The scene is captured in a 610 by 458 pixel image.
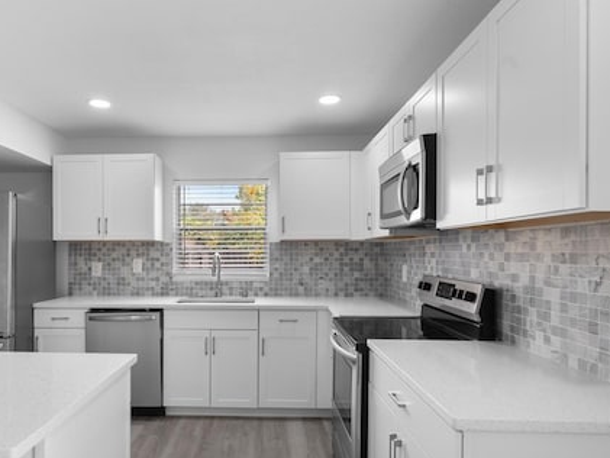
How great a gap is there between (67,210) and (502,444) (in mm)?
3424

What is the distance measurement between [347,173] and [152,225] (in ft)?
5.32

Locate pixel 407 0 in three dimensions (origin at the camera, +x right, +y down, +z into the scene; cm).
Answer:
(40, -91, 187)

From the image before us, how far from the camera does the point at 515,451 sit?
1.13m

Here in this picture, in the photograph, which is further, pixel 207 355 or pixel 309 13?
pixel 207 355

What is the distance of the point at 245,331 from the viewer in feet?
11.0

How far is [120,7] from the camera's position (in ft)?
5.82

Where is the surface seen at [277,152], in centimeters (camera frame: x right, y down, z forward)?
(-26, -68, 401)

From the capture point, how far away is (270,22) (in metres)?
1.96

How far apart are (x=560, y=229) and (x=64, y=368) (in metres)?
1.78

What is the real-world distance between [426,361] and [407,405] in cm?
21

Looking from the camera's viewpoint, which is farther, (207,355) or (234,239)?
(234,239)

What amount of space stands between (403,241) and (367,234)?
41 centimetres

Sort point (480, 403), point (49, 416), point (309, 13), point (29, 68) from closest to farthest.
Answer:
point (49, 416), point (480, 403), point (309, 13), point (29, 68)

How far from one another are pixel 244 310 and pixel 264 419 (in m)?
0.83

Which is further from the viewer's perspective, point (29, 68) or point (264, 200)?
point (264, 200)

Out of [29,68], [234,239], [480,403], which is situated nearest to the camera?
[480,403]

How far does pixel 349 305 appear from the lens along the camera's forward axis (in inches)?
134

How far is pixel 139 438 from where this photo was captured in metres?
2.88

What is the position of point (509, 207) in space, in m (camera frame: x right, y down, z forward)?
(0.59, -0.06, 1.41)

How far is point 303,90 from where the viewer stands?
2.84 metres

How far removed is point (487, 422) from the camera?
111 cm

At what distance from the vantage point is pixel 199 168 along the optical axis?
395 cm
